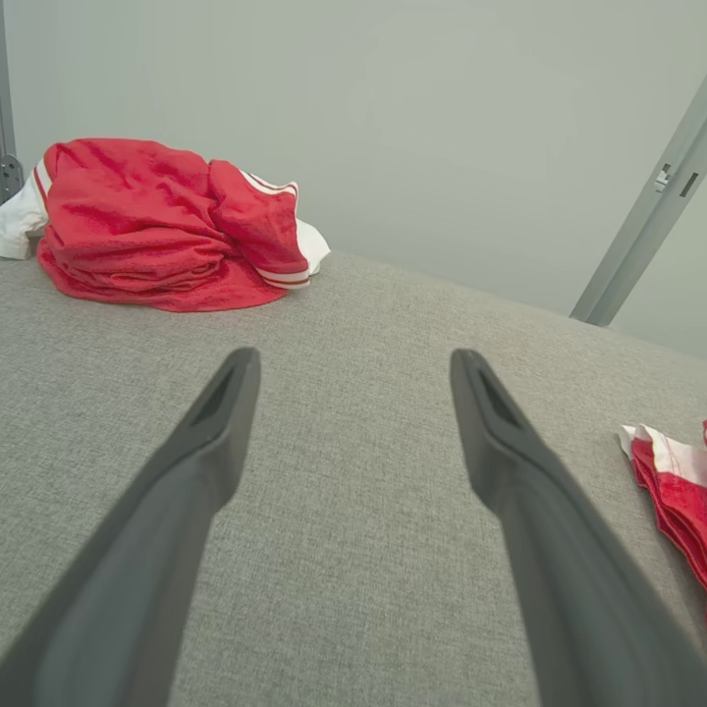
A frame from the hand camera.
The garment @ (176, 237) lies at roughly 12.0 inches from the camera.
In the real world, the longest dimension of the garment @ (176, 237) is about 9.5 inches.
